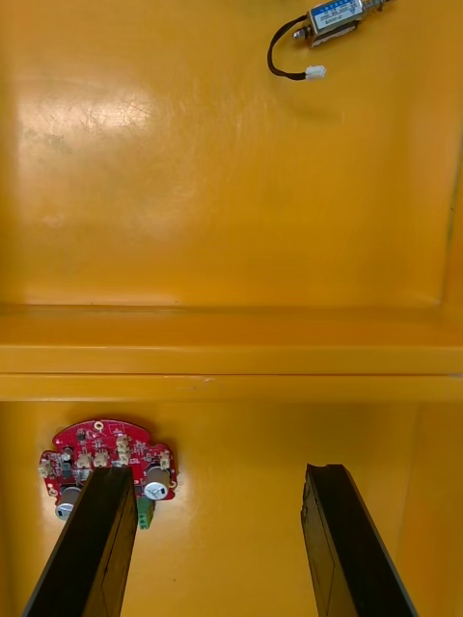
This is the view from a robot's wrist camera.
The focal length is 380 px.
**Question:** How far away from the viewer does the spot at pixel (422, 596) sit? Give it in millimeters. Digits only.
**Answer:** 274

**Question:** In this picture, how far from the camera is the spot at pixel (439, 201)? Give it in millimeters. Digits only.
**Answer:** 241

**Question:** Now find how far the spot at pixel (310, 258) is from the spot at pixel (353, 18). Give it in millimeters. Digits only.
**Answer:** 134

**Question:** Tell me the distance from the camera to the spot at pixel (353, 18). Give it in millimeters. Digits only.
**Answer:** 203

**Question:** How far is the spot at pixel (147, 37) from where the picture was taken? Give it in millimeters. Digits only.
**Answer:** 215

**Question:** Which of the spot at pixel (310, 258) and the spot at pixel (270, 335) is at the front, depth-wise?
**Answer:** spot at pixel (270, 335)

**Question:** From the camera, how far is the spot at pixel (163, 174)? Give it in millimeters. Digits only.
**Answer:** 232

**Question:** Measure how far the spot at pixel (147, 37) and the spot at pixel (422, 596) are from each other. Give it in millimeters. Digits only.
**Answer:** 417

